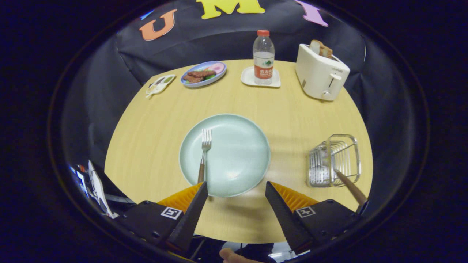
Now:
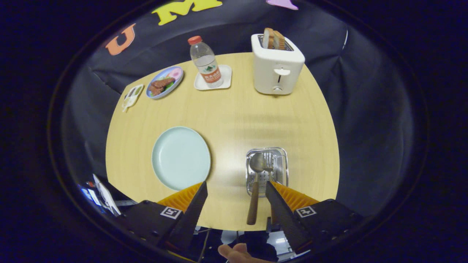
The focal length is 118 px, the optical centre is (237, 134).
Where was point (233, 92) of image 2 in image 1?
[283, 92]
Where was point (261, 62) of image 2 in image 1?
[320, 65]
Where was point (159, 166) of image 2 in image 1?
[187, 161]
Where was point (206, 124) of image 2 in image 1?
[258, 118]
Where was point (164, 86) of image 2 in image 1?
[204, 76]
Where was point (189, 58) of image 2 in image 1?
[227, 59]
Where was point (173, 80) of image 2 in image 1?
[214, 73]
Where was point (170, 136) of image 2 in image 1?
[211, 125]
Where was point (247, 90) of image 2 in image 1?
[296, 92]
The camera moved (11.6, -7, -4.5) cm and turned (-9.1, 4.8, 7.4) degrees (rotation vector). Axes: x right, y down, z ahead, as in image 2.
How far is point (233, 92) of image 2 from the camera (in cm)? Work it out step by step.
Match in image 1: (283, 92)
Lens distortion: too large to triangulate
Estimated depth ~ 37.8 cm
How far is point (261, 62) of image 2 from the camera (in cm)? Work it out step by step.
Match in image 1: (320, 65)
Lens distortion: too large to triangulate
Estimated depth ~ 21.8 cm
